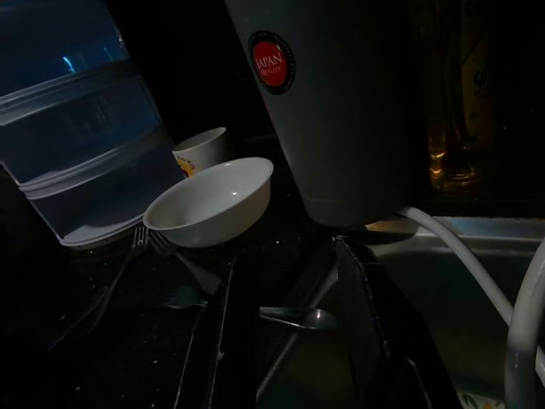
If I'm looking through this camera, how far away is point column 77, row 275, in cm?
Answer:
Its depth is about 42.3 centimetres.
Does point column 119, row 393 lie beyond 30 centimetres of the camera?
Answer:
No.
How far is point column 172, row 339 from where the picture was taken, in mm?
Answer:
Roughly 261 millimetres.
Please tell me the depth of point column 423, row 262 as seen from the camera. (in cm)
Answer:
Looks like 29.7 centimetres.
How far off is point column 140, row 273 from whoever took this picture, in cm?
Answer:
About 37.2 centimetres from the camera.
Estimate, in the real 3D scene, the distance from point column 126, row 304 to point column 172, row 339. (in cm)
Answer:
It's about 9.0 centimetres.
